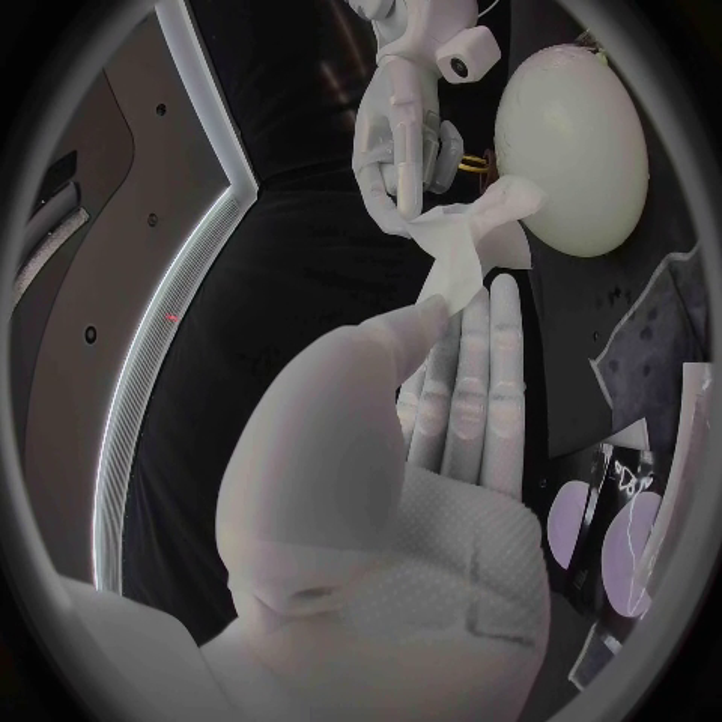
The spot at 187,360 lies at roughly 78.9cm from the camera.
Depth comparison of the spot at 324,214 and the spot at 295,291: the farther is the spot at 324,214.
The depth of the spot at 218,211 is 96.2cm.
Going straight from the spot at 295,291 to the spot at 218,221 covers 80.9cm.
